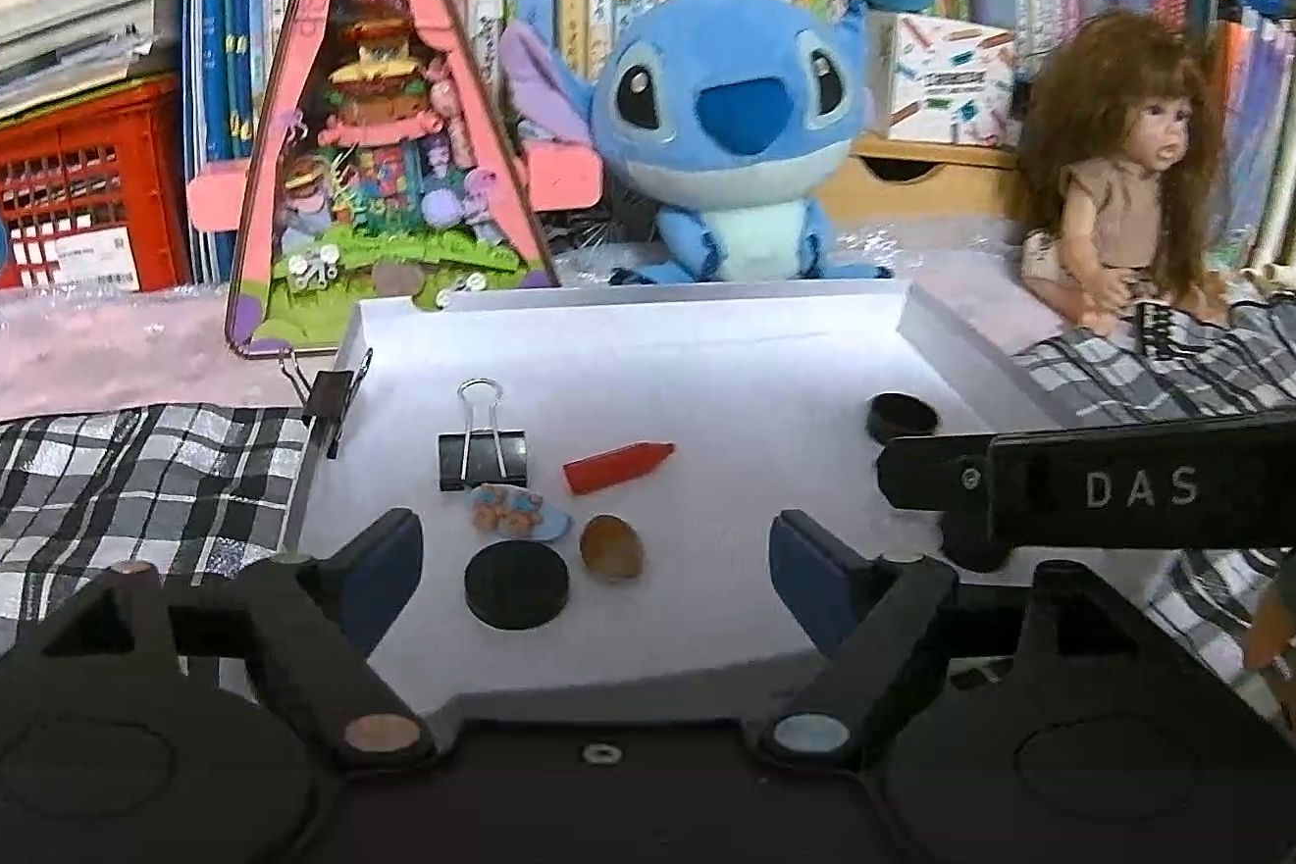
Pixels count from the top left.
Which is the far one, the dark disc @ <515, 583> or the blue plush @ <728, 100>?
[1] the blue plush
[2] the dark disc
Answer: [1]
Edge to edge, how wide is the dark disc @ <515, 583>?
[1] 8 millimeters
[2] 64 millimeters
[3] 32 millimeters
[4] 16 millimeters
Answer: [3]
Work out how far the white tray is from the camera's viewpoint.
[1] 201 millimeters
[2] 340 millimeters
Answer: [2]
